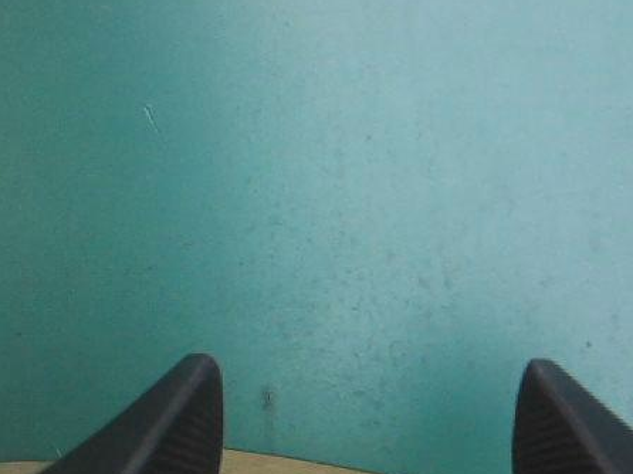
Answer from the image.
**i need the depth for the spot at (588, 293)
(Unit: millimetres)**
280 millimetres

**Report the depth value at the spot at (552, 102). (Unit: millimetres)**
293 millimetres

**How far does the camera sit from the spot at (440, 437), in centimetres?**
28.4 centimetres

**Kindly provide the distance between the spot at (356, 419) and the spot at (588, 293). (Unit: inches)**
4.3 inches

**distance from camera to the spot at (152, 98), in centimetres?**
34.8 centimetres

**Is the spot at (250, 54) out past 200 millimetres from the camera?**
yes

